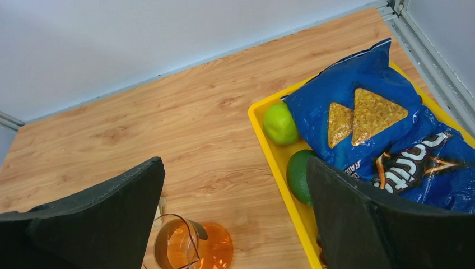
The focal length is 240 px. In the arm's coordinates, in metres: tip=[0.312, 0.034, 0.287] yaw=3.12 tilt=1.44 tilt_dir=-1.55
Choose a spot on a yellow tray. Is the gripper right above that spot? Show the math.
Yellow tray: at (299, 213)
Where the gripper would land: (291, 233)
Error right in the picture ≈ 0.020 m
Error up in the picture ≈ 0.021 m
Picture right, in the arm's axes = (cos(yaw), sin(yaw)) = (cos(3.12), sin(3.12)) = (-1.000, 0.022)
Picture up, in the arm's axes = (-sin(yaw), cos(yaw)) = (-0.022, -1.000)
Move = error right × picture right + error up × picture up = 0.020 × (-1.000, 0.022) + 0.021 × (-0.022, -1.000) = (-0.020, -0.021) m
Target = tip + move = (0.312, 0.034) + (-0.020, -0.021) = (0.292, 0.013) m
Distance to move = √((-0.020)² + (-0.021)²) = 0.029 m
Lined up (within 0.02 m)? 0.029 ≥ 0.02, so no
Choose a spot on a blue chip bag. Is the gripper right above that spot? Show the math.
Blue chip bag: at (368, 127)
Where the gripper would land: (291, 233)
Error right in the picture ≈ 0.123 m
Error up in the picture ≈ 0.095 m
Picture right, in the arm's axes = (cos(yaw), sin(yaw)) = (cos(3.12), sin(3.12)) = (-1.000, 0.022)
Picture up, in the arm's axes = (-sin(yaw), cos(yaw)) = (-0.022, -1.000)
Move = error right × picture right + error up × picture up = 0.123 × (-1.000, 0.022) + 0.095 × (-0.022, -1.000) = (-0.125, -0.092) m
Target = tip + move = (0.312, 0.034) + (-0.125, -0.092) = (0.187, -0.058) m
Distance to move = √((-0.125)² + (-0.092)²) = 0.155 m
Lined up (within 0.02 m)? 0.155 ≥ 0.02, so no
